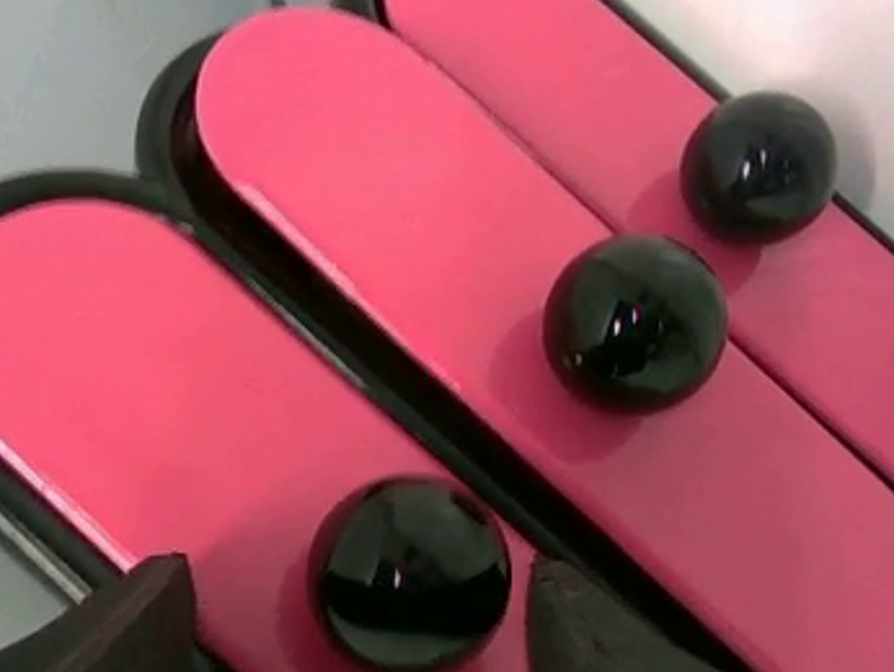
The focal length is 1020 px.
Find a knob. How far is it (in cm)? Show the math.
Position in the image: (406, 569)
Edge pixels: (311, 576), (510, 576)
Size in the image = 510 - 311 = 199 px
Real size ~ 2.7 cm
Distance from the camera = focal length * real size / size in the image = 1020 * 2.7 / 199 = 13.8 cm
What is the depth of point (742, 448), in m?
0.176
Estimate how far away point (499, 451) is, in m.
0.164
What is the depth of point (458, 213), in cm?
17.5
